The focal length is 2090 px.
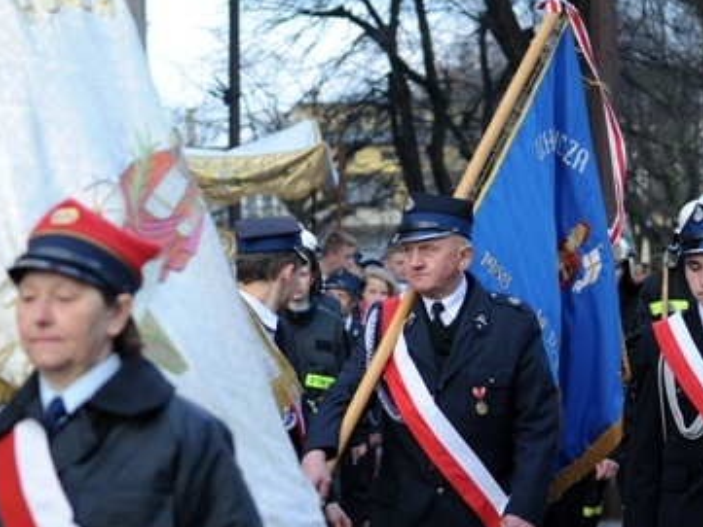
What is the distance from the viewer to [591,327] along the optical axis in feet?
29.4

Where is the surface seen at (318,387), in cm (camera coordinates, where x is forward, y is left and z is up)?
(1156, 18, -69)

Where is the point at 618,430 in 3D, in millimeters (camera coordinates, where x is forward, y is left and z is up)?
(8863, -1119, -703)

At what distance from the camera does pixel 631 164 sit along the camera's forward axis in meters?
43.3

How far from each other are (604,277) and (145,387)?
5246 millimetres

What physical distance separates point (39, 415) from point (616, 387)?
5221 millimetres

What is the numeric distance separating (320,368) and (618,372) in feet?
9.87

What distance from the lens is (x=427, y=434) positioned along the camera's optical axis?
24.5 feet

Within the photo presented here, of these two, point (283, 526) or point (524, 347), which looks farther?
point (524, 347)

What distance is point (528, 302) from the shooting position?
336 inches

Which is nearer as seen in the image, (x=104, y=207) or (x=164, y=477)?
(x=164, y=477)

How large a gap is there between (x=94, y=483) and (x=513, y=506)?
3454mm

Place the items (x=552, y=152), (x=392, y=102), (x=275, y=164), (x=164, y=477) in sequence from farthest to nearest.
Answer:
(x=392, y=102)
(x=275, y=164)
(x=552, y=152)
(x=164, y=477)

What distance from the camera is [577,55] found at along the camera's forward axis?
9.24m

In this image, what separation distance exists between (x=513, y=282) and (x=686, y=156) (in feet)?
124

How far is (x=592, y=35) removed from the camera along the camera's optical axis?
15.7m

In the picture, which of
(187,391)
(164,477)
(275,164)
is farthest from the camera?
(275,164)

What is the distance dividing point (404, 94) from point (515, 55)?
290 inches

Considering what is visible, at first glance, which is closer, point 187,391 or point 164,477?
point 164,477

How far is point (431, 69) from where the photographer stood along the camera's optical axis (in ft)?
107

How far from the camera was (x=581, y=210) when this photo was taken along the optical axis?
356 inches

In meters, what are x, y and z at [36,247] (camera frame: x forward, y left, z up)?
(4.03, 0.61, 0.03)

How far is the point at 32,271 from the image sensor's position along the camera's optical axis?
4006mm
